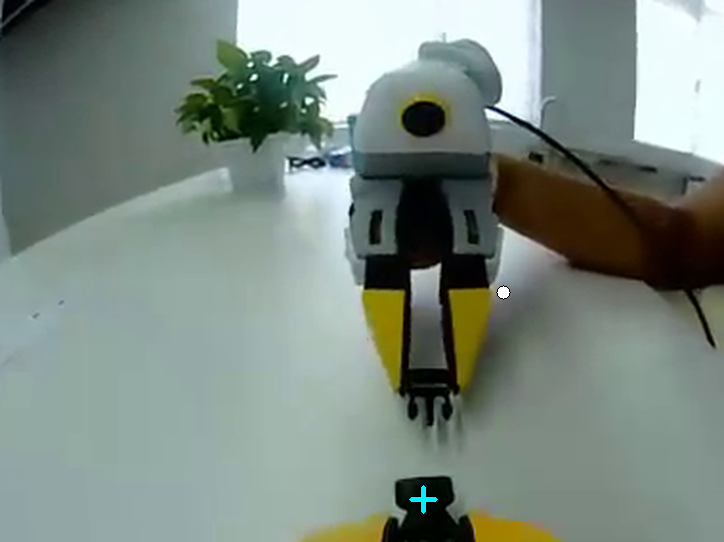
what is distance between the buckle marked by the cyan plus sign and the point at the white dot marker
0.220 m.

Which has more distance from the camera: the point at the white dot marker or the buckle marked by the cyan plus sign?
The point at the white dot marker.

